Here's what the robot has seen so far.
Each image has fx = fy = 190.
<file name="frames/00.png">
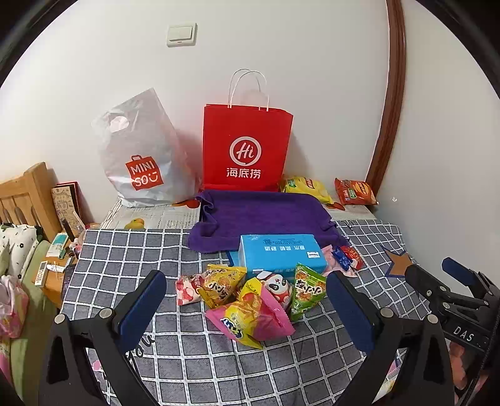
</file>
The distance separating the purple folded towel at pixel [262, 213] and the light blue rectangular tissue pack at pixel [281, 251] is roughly 0.205 m.
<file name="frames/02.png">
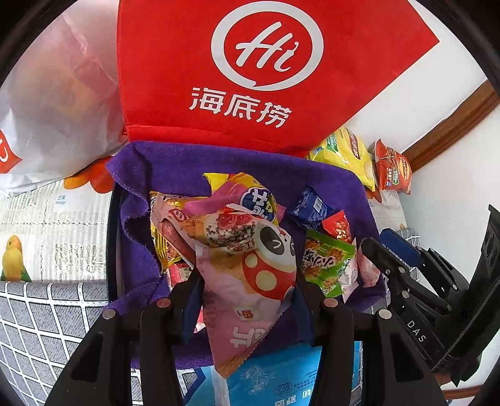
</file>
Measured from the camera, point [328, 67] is 0.110 m away.
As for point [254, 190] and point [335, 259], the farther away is point [335, 259].
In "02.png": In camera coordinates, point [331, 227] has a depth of 0.223 m.
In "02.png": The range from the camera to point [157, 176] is 0.191 m.
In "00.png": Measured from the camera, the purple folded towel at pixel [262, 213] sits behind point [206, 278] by 0.241 m.
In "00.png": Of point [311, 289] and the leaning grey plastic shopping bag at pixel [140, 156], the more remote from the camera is the leaning grey plastic shopping bag at pixel [140, 156].
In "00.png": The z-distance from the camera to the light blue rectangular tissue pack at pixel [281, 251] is 0.338 m.
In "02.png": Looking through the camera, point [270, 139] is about 0.198 m away.
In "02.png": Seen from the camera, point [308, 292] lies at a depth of 0.086 m.
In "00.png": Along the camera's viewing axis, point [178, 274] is 0.340 m out.
